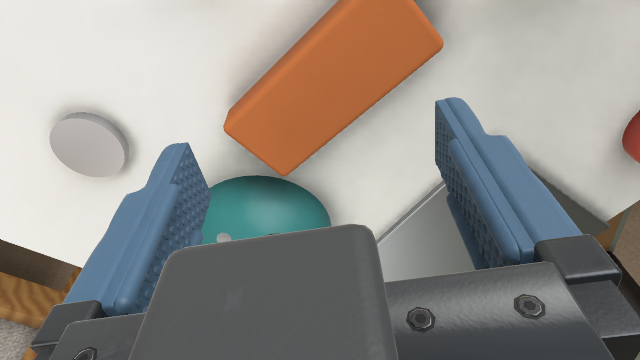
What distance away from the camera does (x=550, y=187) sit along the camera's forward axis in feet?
0.912

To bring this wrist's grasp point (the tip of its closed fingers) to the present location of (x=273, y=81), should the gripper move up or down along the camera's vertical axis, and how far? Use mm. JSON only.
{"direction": "up", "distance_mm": 40}

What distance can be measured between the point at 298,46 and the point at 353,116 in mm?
47

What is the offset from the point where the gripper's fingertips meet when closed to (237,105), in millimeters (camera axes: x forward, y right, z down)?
(69, -46, -31)

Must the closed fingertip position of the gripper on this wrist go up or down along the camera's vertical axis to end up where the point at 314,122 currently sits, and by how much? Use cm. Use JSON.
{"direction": "up", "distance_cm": 2.1}

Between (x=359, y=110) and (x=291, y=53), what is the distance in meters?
0.047

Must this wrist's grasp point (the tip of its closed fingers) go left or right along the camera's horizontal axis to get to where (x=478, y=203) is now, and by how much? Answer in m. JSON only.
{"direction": "right", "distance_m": 0.043}

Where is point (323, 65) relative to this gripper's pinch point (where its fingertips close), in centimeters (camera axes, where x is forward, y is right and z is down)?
(4.2, 0.4, -4.7)

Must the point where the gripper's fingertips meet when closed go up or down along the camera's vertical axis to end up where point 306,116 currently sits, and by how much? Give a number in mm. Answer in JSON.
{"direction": "up", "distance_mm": 24}

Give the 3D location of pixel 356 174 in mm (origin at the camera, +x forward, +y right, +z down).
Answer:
(274, 25, -4)

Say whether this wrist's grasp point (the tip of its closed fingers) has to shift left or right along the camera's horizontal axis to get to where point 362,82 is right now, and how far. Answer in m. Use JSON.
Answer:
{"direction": "right", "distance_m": 0.024}

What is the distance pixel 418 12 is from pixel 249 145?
0.114 meters

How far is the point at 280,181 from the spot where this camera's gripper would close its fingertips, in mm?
118

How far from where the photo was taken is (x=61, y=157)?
0.250 meters

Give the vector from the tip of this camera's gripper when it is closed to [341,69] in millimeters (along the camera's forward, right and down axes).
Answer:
(44, 13, -45)

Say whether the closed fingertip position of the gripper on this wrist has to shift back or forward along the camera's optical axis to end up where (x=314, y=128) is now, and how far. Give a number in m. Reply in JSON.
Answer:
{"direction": "forward", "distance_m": 0.065}

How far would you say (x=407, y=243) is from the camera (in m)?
0.309

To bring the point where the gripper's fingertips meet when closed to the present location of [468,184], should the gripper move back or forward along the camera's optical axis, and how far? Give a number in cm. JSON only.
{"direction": "back", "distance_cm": 4.9}

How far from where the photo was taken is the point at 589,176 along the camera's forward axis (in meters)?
0.281

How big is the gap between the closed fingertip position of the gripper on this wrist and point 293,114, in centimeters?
6.5
